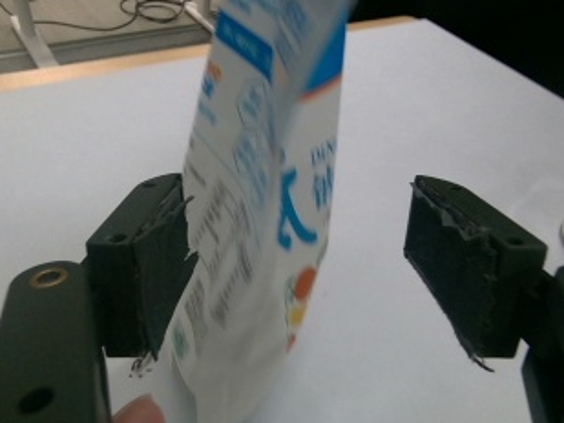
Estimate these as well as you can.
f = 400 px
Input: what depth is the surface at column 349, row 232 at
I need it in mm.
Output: 268 millimetres.
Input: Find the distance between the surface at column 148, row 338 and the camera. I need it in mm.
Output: 78 millimetres.
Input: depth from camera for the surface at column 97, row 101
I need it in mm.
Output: 300 millimetres.
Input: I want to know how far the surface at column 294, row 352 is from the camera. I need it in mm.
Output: 202 millimetres.
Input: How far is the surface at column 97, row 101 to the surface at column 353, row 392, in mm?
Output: 269 millimetres.
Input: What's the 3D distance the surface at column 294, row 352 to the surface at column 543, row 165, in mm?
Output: 329 millimetres.
